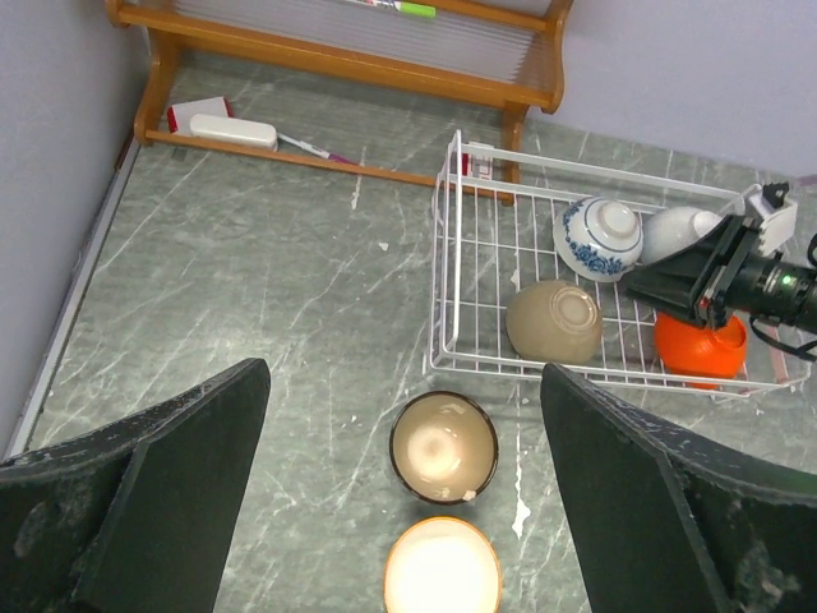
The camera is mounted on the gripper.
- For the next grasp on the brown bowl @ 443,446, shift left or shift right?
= right
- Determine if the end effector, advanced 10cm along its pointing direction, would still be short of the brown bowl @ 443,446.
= yes
